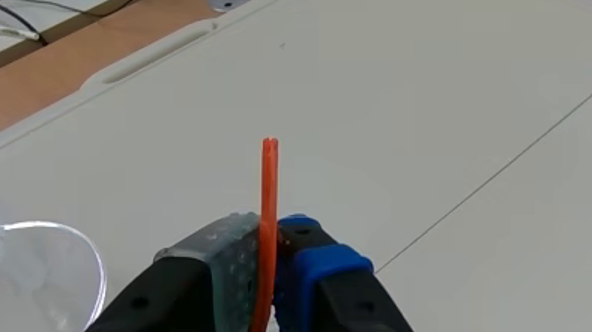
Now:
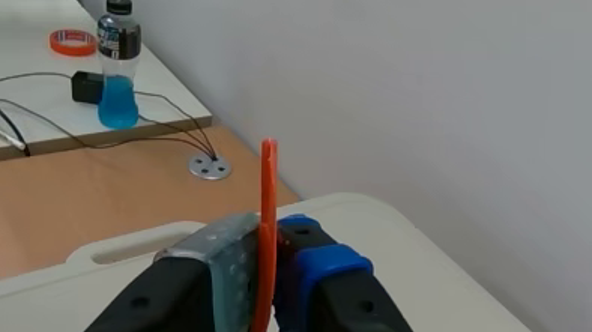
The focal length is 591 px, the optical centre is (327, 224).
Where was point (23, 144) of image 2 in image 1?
[36, 34]
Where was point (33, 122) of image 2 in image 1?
[40, 10]
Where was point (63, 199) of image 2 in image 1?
[92, 73]
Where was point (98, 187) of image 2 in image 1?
[123, 52]
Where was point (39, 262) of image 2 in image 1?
hidden
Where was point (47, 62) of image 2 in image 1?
out of view
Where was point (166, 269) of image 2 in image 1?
on the gripper
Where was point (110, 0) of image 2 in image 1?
out of view
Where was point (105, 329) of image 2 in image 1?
on the gripper
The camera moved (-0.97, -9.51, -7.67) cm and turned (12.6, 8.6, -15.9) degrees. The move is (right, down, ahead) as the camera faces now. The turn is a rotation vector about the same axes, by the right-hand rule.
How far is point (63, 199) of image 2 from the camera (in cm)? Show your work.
In image 1: (92, 73)
Lens distortion: small
Corrected for the turn = (92, 73) rotated by (-12.6, -8.6, 15.9) degrees = (31, 127)
Shift in y = 127 - 199 = -72 px
Pixels from centre = 127 - 224 = -97 px
Depth = (focal length * move down - pixels from centre * move ahead) / shift = (591 * (-9.51) - (-97) * (-7.67)) / (-72) = (-5620.41 - 743.99) / (-72) = -6364.4 / (-72) = 88.4 cm
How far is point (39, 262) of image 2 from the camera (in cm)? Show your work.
In image 1: hidden, so can't triangulate
Estimated depth ≈ 76.7 cm
